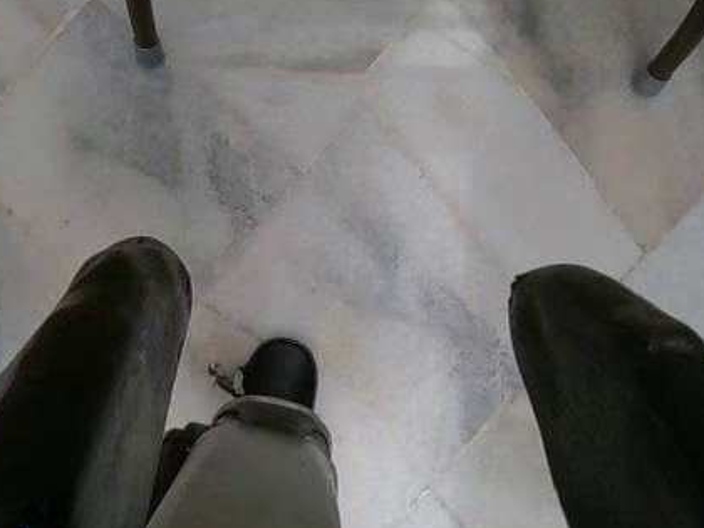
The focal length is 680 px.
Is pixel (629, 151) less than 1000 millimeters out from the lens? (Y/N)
Y
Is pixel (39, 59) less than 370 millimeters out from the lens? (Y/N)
N
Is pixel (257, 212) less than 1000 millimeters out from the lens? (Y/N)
Y
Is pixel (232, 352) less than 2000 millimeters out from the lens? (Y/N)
Y
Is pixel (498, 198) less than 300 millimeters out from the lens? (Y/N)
N
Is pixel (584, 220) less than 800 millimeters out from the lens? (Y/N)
Y
